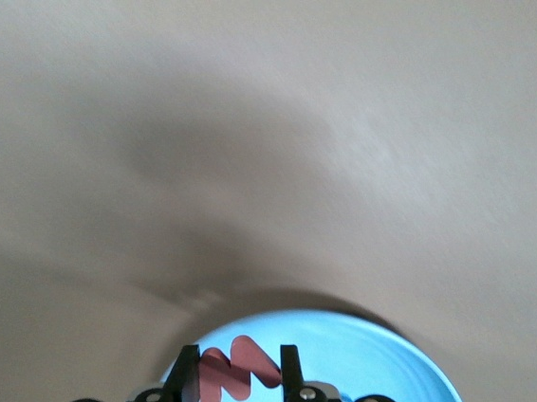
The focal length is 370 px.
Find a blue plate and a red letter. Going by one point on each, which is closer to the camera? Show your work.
Blue plate: at (356, 365), depth: about 22.5 cm
Red letter: at (232, 374), depth: about 14.3 cm
Comparison: 14.3 < 22.5
Closer: red letter
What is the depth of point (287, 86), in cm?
19.6
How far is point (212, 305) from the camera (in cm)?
22.9
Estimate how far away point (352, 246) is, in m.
0.214
